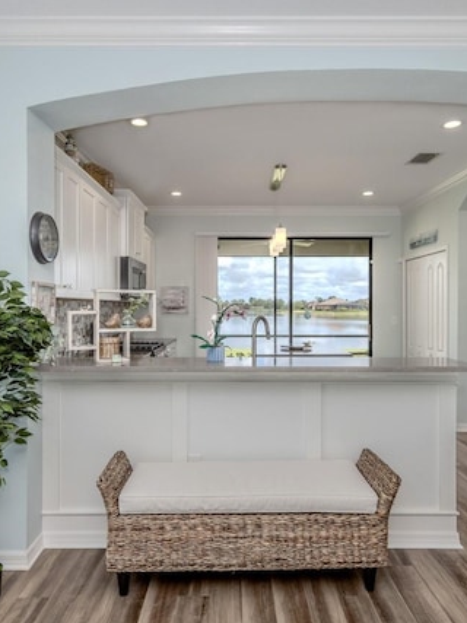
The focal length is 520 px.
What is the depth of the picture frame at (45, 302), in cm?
298.0
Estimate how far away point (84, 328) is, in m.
4.320
